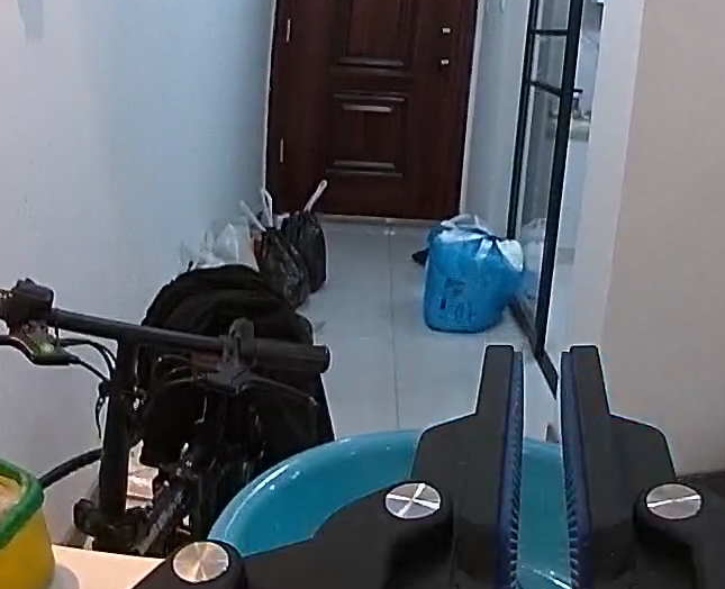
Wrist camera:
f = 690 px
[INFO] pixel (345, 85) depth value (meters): 3.9
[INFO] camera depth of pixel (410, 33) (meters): 3.8
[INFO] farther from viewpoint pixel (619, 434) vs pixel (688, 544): pixel (619, 434)
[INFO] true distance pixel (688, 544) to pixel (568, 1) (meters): 2.5
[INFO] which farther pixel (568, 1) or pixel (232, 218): pixel (232, 218)
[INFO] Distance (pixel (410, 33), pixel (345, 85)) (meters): 0.5
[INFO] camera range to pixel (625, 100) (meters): 1.4
